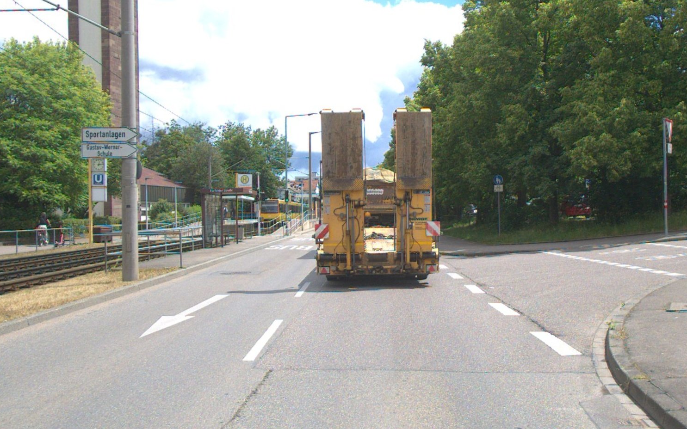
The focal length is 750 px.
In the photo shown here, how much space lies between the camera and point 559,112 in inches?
1200

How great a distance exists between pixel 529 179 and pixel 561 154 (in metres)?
3.23

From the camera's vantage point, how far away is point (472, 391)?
21.5 feet

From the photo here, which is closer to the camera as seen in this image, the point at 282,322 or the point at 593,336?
the point at 593,336

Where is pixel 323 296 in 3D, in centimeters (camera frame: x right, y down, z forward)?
(-37, 144, 1382)

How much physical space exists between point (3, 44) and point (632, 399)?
52427 mm

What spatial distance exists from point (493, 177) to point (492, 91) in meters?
3.73

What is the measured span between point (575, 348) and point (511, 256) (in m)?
15.1

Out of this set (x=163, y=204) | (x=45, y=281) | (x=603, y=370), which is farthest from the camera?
(x=163, y=204)

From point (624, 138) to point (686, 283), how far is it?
50.1ft

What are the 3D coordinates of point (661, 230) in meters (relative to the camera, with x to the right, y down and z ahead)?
(11.50, 0.56, 26.51)

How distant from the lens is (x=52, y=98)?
41222 mm

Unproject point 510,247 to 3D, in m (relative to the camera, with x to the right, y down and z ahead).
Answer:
(6.31, 1.18, 27.96)

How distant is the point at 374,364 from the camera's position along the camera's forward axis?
7.65 meters

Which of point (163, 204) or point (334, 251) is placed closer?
point (334, 251)

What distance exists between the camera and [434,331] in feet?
31.5

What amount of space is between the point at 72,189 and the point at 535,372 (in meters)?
39.3

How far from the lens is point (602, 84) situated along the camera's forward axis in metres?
27.2

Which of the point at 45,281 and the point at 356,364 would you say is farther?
the point at 45,281

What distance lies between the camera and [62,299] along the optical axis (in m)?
13.1

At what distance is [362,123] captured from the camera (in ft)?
48.2

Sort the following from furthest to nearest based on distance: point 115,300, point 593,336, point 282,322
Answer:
point 115,300 → point 282,322 → point 593,336

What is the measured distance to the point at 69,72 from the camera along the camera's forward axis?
43345 millimetres
